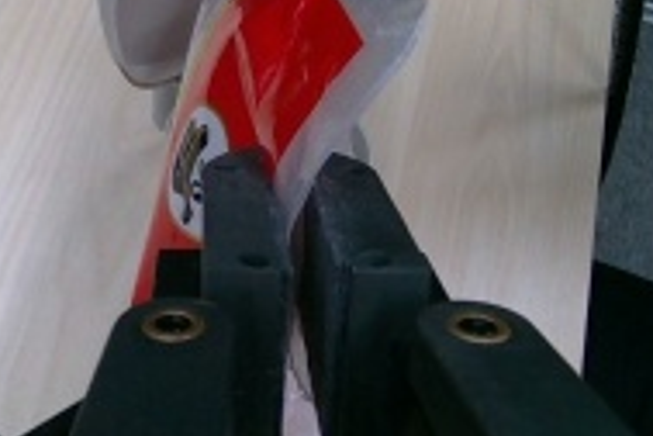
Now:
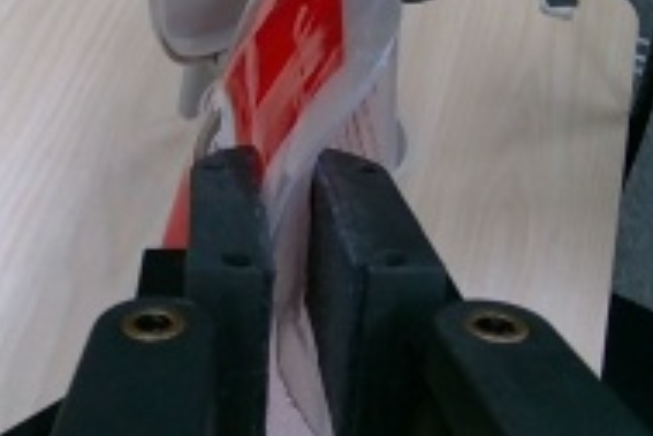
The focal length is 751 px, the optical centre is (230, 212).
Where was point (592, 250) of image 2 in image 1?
[572, 230]
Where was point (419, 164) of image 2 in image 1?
[397, 155]
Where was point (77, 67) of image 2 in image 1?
[55, 82]
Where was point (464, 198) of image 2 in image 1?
[443, 187]
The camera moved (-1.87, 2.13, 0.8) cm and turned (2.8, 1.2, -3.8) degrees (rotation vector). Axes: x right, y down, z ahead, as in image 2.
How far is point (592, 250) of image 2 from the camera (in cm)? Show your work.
In image 1: (572, 230)
Lens distortion: small
Without the rotation = (572, 230) rotated by (-2.8, -1.2, 3.8) degrees = (551, 288)
Shift in x = 551 - 592 = -41 px
Pixels from centre = 551 - 230 = 321 px
Depth = (focal length * move right - pixels from centre * move ahead) / shift = (751 * (-1.87) - 321 * 0.8) / (-41) = (-1404.37 - 256.8) / (-41) = -1661.17 / (-41) = 40.5 cm
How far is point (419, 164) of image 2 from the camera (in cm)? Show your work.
In image 1: (397, 155)
Lens distortion: small
Without the rotation = (397, 155) rotated by (-2.8, -1.2, 3.8) degrees = (382, 203)
Shift in y = 203 - 164 = 39 px
Pixels from centre = 203 - 212 = -9 px
Depth = (focal length * move down - pixels from centre * move ahead) / shift = (751 * 2.13 - (-9) * 0.8) / 39 = (1599.63 - (-7.2)) / 39 = 1606.83 / 39 = 41.2 cm
